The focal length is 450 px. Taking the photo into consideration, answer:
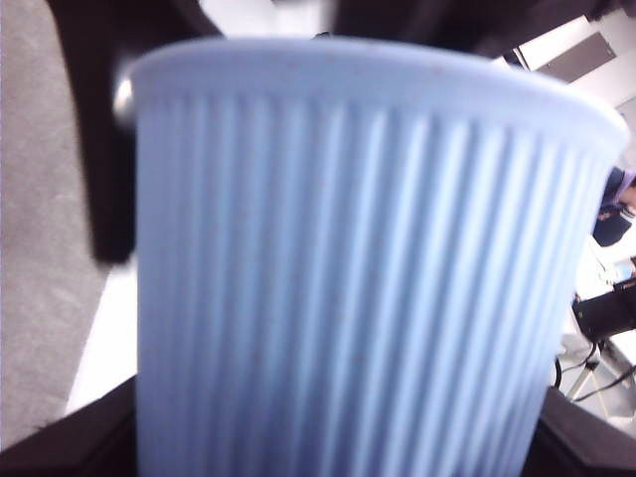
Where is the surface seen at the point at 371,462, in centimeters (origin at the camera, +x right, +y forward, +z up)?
(0.6, 6.3, -3.1)

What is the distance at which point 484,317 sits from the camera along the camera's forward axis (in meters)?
0.062

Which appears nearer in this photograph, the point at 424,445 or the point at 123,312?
the point at 424,445

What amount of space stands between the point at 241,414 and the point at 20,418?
21.8 cm

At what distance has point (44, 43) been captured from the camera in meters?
0.328

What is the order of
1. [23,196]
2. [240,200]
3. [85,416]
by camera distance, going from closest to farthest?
[240,200], [85,416], [23,196]

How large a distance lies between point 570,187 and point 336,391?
43 mm

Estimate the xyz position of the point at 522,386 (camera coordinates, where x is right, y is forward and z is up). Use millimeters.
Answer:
(29, 68, -22)

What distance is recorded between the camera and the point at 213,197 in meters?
0.061

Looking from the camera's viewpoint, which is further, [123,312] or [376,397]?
[123,312]

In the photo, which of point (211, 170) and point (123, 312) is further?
point (123, 312)

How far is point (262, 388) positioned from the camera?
0.063 meters

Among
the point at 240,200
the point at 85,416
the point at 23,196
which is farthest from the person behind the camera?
the point at 23,196

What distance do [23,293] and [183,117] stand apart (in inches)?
9.46

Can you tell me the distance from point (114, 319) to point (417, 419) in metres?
0.263

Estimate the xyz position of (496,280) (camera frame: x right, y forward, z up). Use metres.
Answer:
(0.023, 0.062, -0.006)

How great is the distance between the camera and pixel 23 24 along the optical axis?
0.320 meters

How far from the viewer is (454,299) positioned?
0.199 feet

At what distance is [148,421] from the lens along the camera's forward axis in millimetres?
74

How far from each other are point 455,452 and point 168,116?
0.063m

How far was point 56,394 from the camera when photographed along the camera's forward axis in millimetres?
238

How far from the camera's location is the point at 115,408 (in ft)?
0.279

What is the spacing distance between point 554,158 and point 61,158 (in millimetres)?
320
